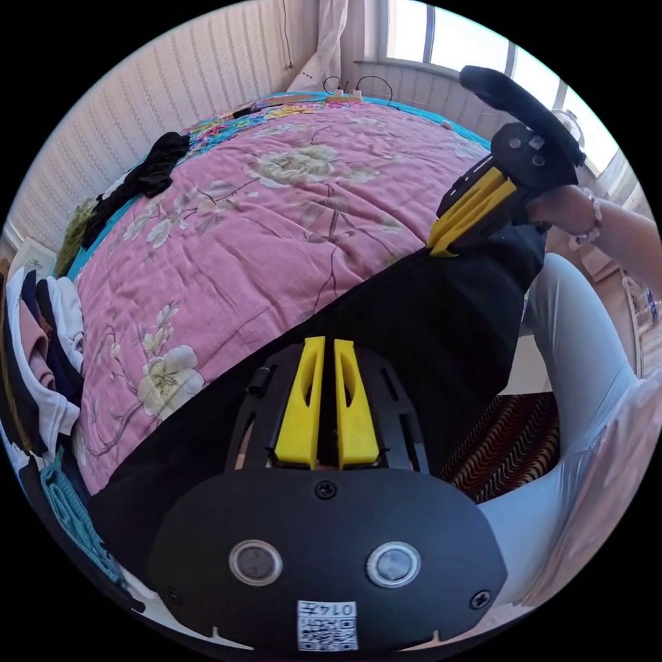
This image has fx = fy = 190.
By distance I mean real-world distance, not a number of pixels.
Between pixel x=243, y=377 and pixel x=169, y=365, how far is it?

Around 9.4 centimeters.

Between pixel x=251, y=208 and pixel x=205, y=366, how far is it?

Around 23.2 centimeters.

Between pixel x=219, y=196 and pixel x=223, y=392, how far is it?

Around 32.5 centimeters.

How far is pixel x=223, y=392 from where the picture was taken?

Around 14.7 centimeters.

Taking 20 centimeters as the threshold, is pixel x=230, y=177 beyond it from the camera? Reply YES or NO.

YES.

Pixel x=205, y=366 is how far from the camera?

Around 15.8 centimeters.

